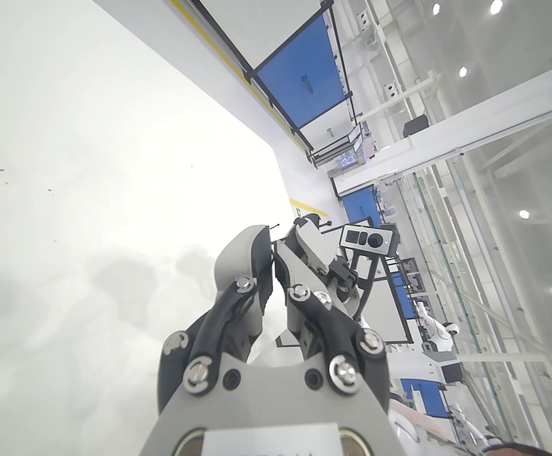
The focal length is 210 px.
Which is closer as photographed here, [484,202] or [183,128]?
[183,128]

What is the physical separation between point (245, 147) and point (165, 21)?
147.5cm

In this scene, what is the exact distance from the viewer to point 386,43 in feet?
10.53

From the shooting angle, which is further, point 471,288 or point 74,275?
point 471,288

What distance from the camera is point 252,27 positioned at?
156.4 centimetres

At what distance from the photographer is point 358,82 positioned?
3.51 meters

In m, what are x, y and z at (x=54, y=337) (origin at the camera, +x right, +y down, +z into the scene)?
(-0.186, 0.083, 0.162)

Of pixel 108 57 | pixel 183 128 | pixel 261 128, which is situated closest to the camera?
pixel 108 57

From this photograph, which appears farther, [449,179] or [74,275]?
[449,179]

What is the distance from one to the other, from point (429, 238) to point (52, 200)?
4.85 m

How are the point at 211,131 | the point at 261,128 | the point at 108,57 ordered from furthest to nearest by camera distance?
the point at 261,128 → the point at 211,131 → the point at 108,57

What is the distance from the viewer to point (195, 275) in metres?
0.30

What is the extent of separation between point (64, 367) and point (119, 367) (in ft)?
0.15

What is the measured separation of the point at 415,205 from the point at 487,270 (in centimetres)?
154.0

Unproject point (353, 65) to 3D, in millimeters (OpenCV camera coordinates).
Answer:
(1495, -3116, 3466)

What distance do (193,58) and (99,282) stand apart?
1823 millimetres

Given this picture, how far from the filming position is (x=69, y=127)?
0.698 feet

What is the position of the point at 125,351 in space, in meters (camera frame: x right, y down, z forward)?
(-0.152, 0.117, 0.204)

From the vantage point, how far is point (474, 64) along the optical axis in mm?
2299

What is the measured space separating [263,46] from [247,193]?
203.4cm

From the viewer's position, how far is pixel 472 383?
10.958 feet

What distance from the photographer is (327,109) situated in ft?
8.44

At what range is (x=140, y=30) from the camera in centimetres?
104.5
